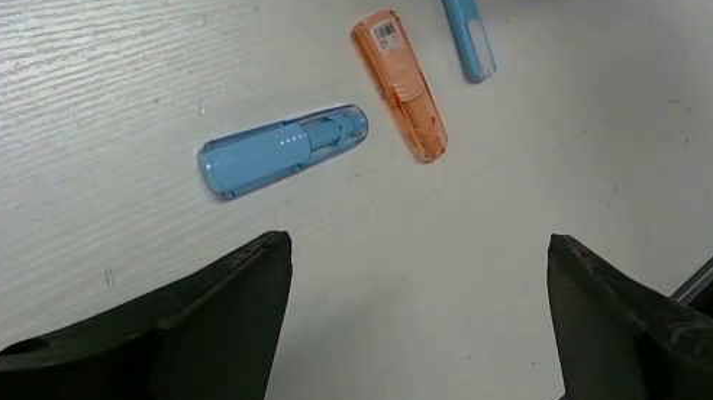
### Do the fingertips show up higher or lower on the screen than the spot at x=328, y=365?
higher

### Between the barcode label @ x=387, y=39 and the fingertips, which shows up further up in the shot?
the barcode label @ x=387, y=39

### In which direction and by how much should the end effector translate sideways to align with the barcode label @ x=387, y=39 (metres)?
left by 0.022

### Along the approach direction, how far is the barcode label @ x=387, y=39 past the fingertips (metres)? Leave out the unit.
0.167

